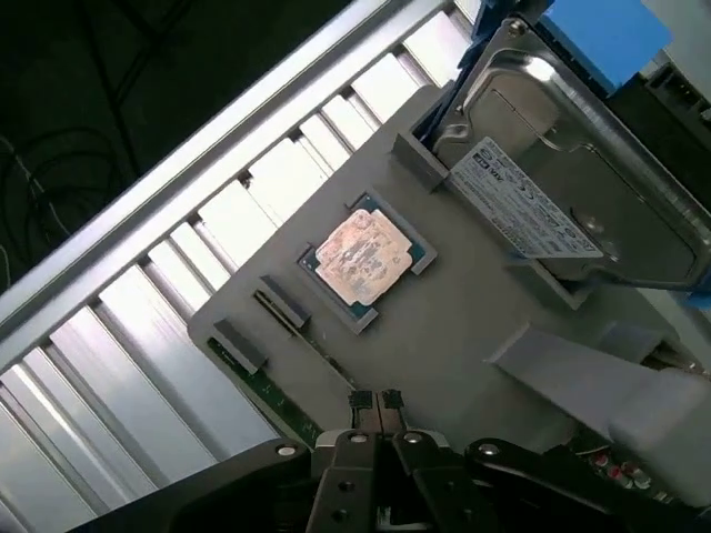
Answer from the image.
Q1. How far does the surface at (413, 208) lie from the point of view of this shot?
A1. Somewhere near 0.25 m.

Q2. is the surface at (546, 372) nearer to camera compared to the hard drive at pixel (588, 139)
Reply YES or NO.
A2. NO

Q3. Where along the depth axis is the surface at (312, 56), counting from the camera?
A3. 0.26 m or so.

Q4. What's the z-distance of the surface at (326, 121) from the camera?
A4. Roughly 0.26 m.

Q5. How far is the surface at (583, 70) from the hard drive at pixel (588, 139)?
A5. Around 0.02 m, point to point.

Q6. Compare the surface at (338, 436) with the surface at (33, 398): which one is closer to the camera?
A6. It looks like the surface at (338, 436) is nearer.

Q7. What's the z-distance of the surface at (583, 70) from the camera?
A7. It's 0.11 m away.

